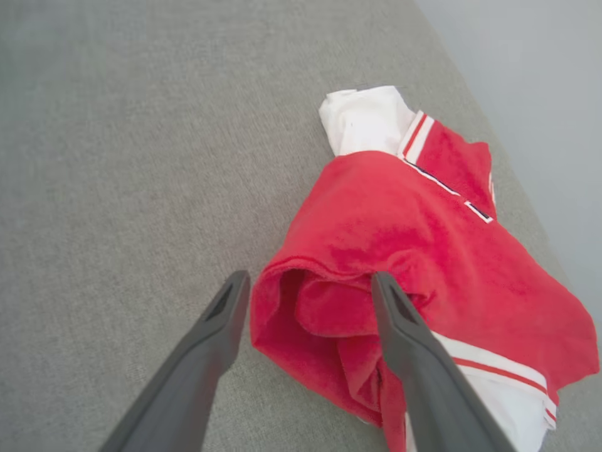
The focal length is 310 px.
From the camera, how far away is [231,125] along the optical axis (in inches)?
8.95

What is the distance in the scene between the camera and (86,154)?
206mm

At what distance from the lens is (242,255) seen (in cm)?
19.6

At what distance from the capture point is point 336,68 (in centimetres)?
26.7

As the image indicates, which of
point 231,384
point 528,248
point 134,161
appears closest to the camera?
point 231,384

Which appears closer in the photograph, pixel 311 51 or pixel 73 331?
pixel 73 331

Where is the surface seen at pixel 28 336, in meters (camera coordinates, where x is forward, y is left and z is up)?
(0.170, 0.156, -0.063)

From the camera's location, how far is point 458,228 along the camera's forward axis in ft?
0.561

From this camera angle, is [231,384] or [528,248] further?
[528,248]

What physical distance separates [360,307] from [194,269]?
10.6cm

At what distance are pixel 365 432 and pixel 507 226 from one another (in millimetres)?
202

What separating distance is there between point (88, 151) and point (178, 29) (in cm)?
12.2

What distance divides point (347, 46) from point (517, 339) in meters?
0.264

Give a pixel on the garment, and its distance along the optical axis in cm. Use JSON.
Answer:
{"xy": [407, 238], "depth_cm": 14.8}

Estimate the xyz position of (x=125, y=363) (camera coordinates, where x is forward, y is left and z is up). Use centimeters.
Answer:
(16.9, 10.0, -7.8)

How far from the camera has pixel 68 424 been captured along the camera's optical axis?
0.517 ft

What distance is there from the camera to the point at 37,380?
163mm

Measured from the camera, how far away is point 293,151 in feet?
0.750
